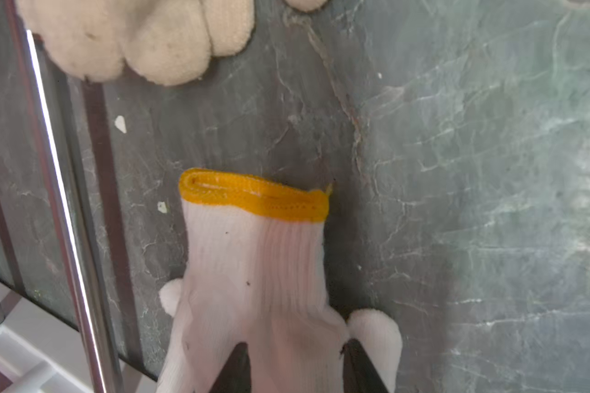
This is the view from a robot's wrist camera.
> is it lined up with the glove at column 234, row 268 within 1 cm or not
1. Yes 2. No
2.
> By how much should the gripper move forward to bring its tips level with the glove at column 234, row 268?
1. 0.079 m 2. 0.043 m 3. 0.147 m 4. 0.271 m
2.
